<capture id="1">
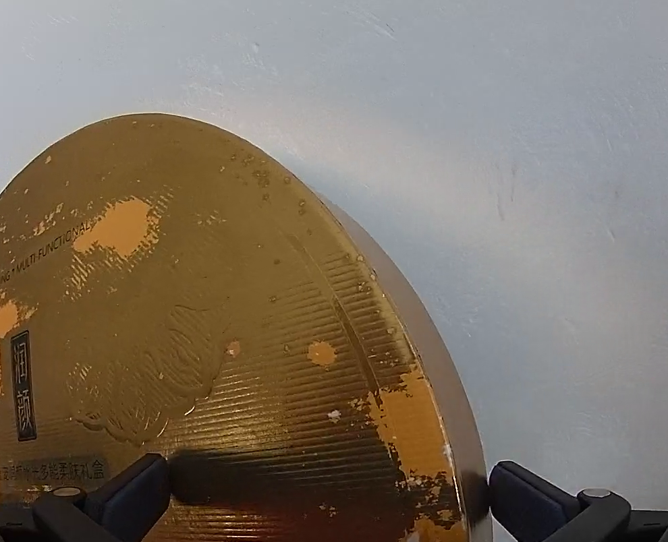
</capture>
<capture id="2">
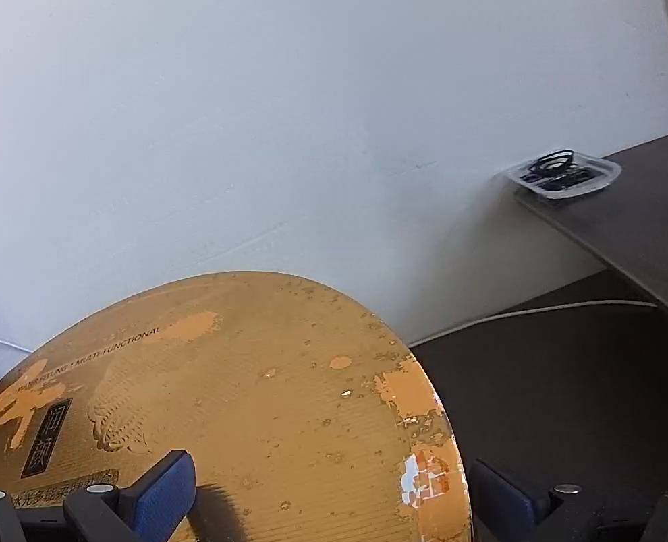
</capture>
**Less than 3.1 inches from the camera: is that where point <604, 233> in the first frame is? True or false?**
false

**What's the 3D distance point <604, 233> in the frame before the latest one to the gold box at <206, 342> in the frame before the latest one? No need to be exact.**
In the real scene, point <604, 233> in the frame before the latest one and the gold box at <206, 342> in the frame before the latest one are separated by 7 inches, point to point.

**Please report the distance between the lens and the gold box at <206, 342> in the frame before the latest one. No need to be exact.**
Relative to the camera, the gold box at <206, 342> in the frame before the latest one sits at a depth of 5 inches.

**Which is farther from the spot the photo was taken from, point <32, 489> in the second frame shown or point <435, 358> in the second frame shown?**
In terms of distance to the camera, between point <32, 489> in the second frame shown and point <435, 358> in the second frame shown the larger belongs to point <435, 358> in the second frame shown.

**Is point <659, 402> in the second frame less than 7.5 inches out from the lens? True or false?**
false

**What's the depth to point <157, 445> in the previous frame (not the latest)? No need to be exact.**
The picture puts point <157, 445> in the previous frame (not the latest) at a depth of 5 inches.

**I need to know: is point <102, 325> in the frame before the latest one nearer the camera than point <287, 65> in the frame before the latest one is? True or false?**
true

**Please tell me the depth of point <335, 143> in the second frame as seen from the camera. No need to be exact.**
The distance from the camera to point <335, 143> in the second frame is 20 inches.

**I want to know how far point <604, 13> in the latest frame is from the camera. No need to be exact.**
Point <604, 13> in the latest frame appears at a camera distance of 18 inches.

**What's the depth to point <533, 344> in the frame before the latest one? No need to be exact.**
Measured from the camera, point <533, 344> in the frame before the latest one is 8 inches away.

